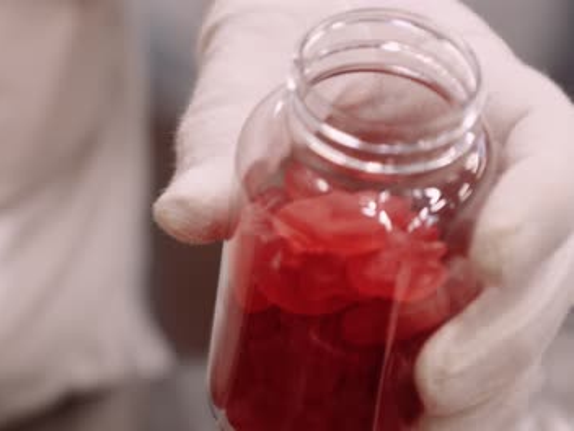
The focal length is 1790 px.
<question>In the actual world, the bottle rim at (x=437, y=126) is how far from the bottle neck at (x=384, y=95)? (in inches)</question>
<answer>1.8</answer>
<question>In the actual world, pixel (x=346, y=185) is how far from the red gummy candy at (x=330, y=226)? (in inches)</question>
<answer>0.6</answer>
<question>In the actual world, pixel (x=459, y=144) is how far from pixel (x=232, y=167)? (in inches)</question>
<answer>2.3</answer>
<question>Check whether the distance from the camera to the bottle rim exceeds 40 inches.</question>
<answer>No</answer>
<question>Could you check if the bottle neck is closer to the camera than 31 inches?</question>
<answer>Yes</answer>
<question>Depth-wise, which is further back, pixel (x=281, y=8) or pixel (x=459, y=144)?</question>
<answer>pixel (x=281, y=8)</answer>
